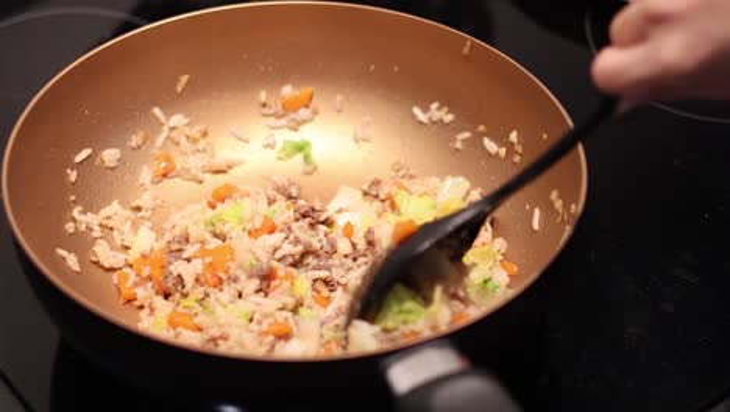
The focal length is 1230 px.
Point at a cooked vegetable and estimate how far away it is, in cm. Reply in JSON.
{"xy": [400, 308], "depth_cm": 50.7}
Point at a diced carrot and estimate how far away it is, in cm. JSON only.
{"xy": [152, 267], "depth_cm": 57.6}
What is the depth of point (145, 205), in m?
0.611
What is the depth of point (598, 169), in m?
0.650
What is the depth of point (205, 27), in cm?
63.5
